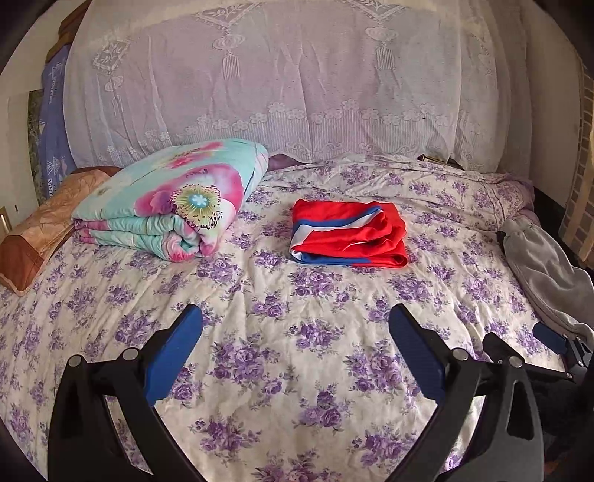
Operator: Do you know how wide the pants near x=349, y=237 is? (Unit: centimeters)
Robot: approx. 21.0 centimeters
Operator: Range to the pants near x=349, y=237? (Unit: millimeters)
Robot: approx. 382 millimeters
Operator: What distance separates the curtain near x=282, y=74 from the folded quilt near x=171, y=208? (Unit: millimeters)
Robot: approx. 493 millimeters
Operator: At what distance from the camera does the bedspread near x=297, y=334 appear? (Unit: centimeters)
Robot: approx. 27.1 centimeters
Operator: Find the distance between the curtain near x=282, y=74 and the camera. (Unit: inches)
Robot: approx. 20.5 inches
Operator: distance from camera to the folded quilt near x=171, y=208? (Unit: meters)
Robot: approx. 0.330 meters
